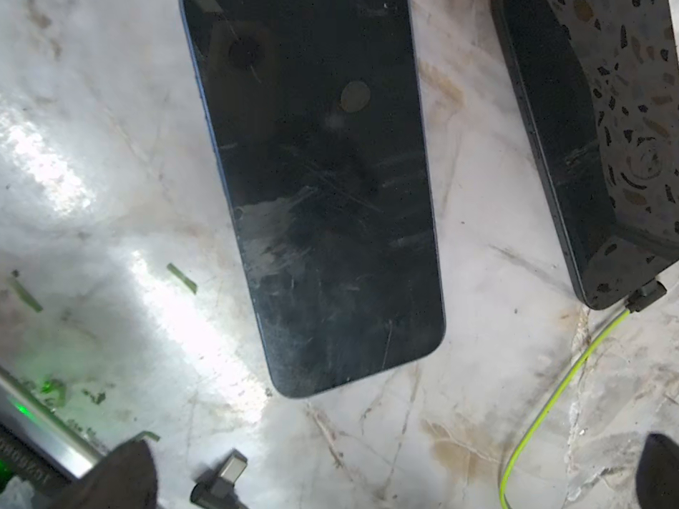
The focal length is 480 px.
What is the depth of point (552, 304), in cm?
22.0
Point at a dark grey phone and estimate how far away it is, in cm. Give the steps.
Location: (298, 20)
Opposite edges: (223, 181), (425, 156)
Apparent size = sqrt((425 - 223)^2 + (181 - 156)^2) = 204 px
Real size: about 6.9 cm
Distance = focal length * real size / apparent size = 480 * 6.9 / 204 = 16.2 cm
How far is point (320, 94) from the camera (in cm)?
15.9
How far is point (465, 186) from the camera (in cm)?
19.3
